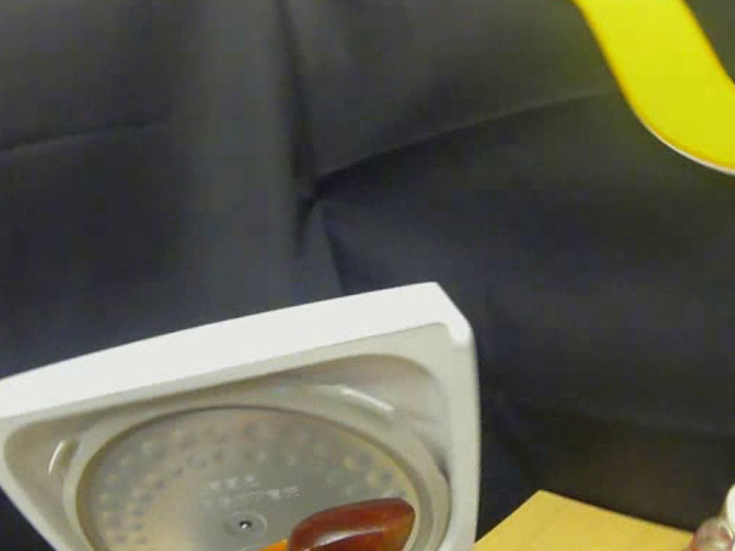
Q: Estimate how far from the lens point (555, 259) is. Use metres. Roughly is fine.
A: 0.47
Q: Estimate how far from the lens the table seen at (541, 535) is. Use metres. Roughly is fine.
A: 0.47
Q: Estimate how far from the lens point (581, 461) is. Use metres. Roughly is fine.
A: 0.49
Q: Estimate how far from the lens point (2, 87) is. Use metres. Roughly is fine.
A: 0.55
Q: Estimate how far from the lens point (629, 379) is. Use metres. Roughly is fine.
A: 0.43
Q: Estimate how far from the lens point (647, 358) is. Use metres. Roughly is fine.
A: 0.41
